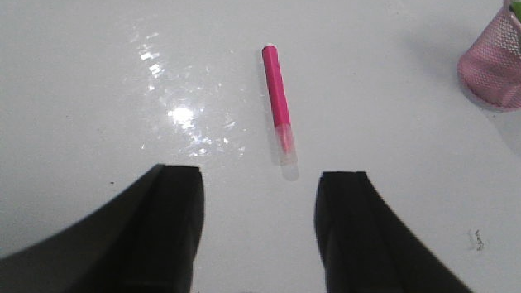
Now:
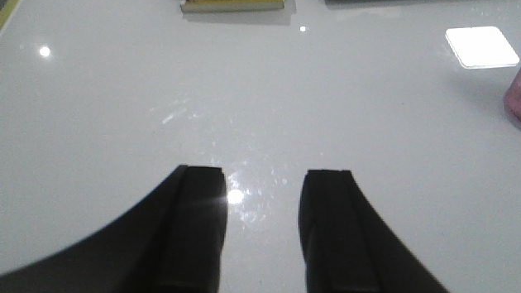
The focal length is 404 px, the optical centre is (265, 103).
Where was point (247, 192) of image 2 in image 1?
hidden
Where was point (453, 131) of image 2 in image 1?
[406, 104]
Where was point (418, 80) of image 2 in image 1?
[371, 43]
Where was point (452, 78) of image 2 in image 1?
[407, 40]
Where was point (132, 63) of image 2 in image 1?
[37, 22]
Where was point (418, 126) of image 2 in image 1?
[370, 99]
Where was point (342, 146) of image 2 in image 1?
[290, 127]
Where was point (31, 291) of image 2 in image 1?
on the gripper
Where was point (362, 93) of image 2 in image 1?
[312, 60]
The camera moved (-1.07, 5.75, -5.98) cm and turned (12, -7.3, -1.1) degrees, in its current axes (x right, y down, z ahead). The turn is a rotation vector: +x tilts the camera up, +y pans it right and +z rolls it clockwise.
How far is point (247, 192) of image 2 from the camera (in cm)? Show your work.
In image 1: hidden, so can't triangulate
Depth by eye ≈ 39.5 cm
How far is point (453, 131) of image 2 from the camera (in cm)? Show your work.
In image 1: (406, 104)
Lens distortion: small
With the camera's turn undone = (406, 104) rotated by (-12, 7.3, 1.1) degrees = (470, 196)
Shift in y = 196 - 131 = 65 px
Pixels from centre = 196 - 103 = 93 px
Depth = (focal length * move down - pixels from centre * move ahead) / shift = (404 * 5.75 - 93 * (-5.98)) / 65 = (2323 - (-556.14)) / 65 = 2879.14 / 65 = 44.3 cm
